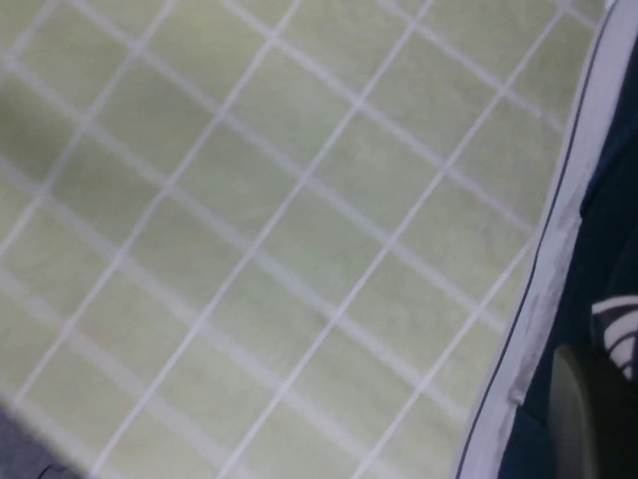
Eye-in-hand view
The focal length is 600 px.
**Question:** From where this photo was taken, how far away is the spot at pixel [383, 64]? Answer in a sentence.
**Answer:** It's roughly 10.8 inches from the lens.

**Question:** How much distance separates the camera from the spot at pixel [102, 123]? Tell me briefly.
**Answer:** 11.9 inches.

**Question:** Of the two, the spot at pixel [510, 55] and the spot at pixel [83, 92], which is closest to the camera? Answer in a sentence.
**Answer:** That would be the spot at pixel [510, 55].

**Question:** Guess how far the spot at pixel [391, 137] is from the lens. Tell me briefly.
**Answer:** Depth: 10.7 inches.

